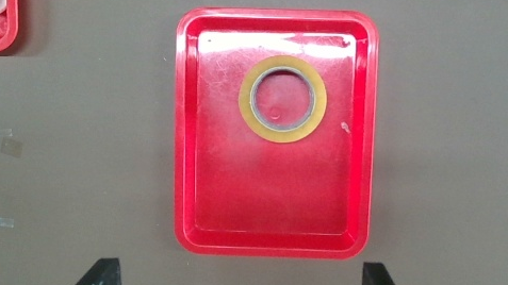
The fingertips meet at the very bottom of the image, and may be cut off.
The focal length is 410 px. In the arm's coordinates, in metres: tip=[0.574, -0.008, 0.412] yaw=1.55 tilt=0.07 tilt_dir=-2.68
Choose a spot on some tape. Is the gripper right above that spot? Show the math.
Tape: pixel (275, 133)
Spot straight below the gripper: (271, 148)
Offset right in the image ≈ 0.006 m
Offset up in the image ≈ 0.025 m
Image right, in the arm's axes = (cos(yaw), sin(yaw)) = (cos(1.55), sin(1.55)) = (0.021, 1.000)
Image up, in the arm's axes = (-sin(yaw), cos(yaw)) = (-1.000, 0.021)
Move = offset right × image right + offset up × image up = 0.006 × (0.021, 1.000) + 0.025 × (-1.000, 0.021) = (-0.025, 0.007) m
Goal = tip + move = (0.574, -0.008) + (-0.025, 0.007) = (0.549, -0.001) m
Length of the move = √((-0.025)² + 0.007²) = 0.026 m
Lined up (within 0.02 m)? 0.026 ≥ 0.02, so no
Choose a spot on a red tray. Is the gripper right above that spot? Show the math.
Red tray: pixel (280, 189)
Spot straight below the gripper: (271, 148)
Offset right in the image ≈ 0.012 m
Offset up in the image ≈ -0.060 m
Image right, in the arm's axes = (cos(yaw), sin(yaw)) = (cos(1.55), sin(1.55)) = (0.021, 1.000)
Image up, in the arm's axes = (-sin(yaw), cos(yaw)) = (-1.000, 0.021)
Move = offset right × image right + offset up × image up = 0.012 × (0.021, 1.000) + (-0.060) × (-1.000, 0.021) = (0.060, 0.011) m
Goal = tip + move = (0.574, -0.008) + (0.060, 0.011) = (0.634, 0.003) m
Length of the move = √(0.060² + 0.011²) = 0.061 m
Lined up (within 0.02 m)? 0.061 ≥ 0.02, so no
